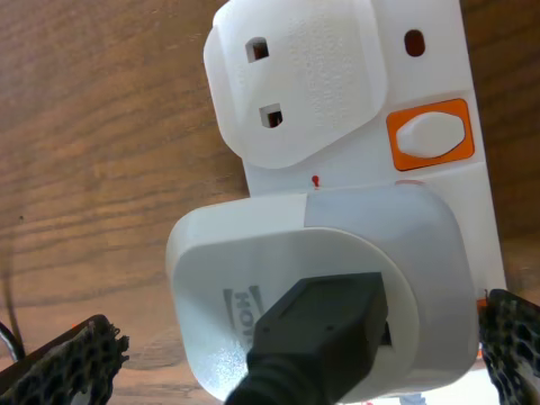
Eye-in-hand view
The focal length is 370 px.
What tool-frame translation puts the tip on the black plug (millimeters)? 5 mm right, 37 mm up, 36 mm back
